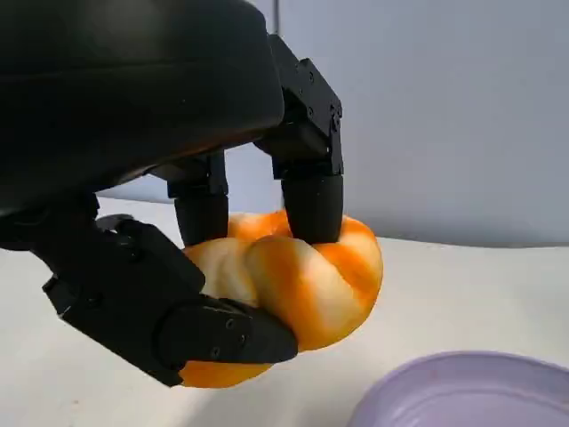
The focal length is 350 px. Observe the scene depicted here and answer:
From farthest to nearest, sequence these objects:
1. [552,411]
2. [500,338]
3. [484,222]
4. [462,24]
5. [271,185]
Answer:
1. [271,185]
2. [484,222]
3. [462,24]
4. [500,338]
5. [552,411]

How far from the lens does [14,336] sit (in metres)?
0.298

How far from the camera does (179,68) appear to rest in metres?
0.064

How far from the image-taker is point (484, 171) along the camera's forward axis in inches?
15.61

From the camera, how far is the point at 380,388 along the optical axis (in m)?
0.212

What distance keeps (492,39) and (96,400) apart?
1.491 ft

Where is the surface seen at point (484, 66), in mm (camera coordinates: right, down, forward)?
(195, -150, 347)

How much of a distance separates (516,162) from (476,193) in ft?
0.175

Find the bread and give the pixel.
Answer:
(302, 277)

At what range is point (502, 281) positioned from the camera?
1.167ft

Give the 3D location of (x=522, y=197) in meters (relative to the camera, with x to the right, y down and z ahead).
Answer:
(0.268, -0.021, 0.399)

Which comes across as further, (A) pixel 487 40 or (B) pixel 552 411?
(A) pixel 487 40

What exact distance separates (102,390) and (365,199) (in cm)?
34.4

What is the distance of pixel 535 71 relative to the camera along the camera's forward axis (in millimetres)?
338

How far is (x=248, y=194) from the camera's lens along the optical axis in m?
0.513

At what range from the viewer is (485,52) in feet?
1.120

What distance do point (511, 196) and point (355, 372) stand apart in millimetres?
289
